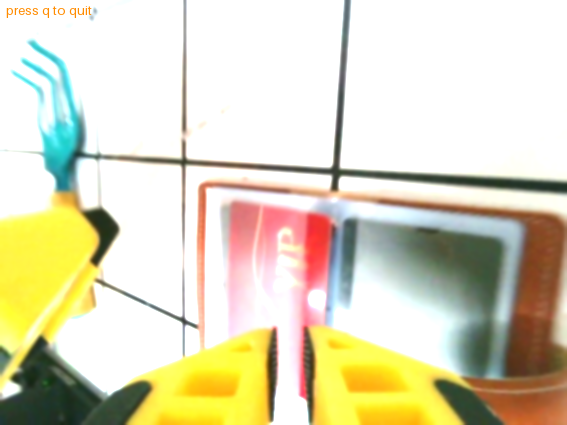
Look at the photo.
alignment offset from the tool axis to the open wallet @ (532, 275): 7.7cm to the right and 0.6cm up
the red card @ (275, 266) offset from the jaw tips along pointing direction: 6.5cm
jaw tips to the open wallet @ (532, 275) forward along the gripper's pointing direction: 2.2cm
